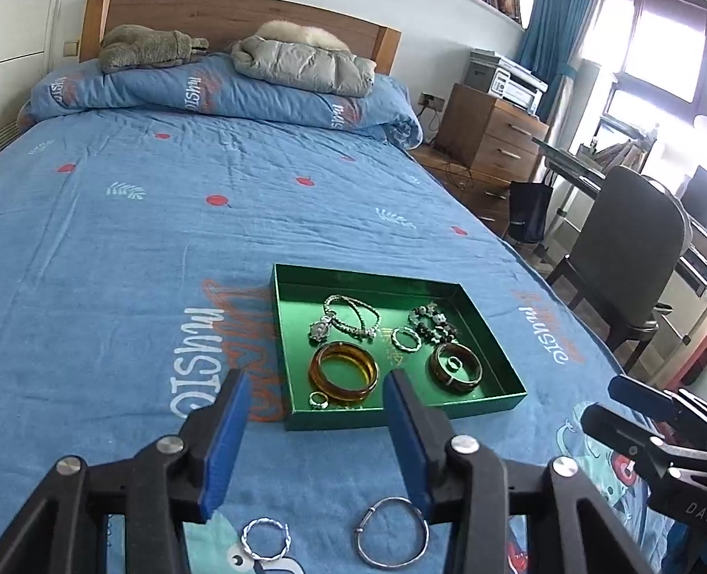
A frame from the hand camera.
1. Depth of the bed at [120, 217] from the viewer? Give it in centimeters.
47.3 cm
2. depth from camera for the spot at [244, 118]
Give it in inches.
44.0 in
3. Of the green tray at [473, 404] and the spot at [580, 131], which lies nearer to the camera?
The green tray at [473, 404]
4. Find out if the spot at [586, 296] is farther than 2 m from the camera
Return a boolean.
False
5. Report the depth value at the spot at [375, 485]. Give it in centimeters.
28.9 cm
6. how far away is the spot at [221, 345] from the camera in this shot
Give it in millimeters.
358 mm
